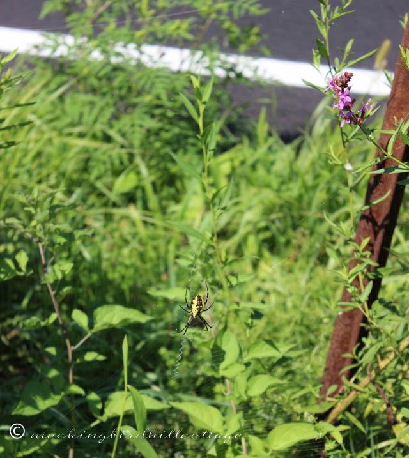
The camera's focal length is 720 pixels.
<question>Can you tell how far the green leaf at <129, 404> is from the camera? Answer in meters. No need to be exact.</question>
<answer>The green leaf at <129, 404> sits about 0.83 m away.</answer>
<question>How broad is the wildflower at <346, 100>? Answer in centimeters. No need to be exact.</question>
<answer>Just about 4 cm.</answer>
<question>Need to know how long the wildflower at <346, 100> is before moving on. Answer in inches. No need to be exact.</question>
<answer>2 in, roughly.</answer>
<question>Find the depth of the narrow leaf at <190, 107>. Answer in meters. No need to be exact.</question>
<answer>Approximately 0.75 m.</answer>
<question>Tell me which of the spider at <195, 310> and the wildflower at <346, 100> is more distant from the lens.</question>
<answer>The spider, by depth.</answer>
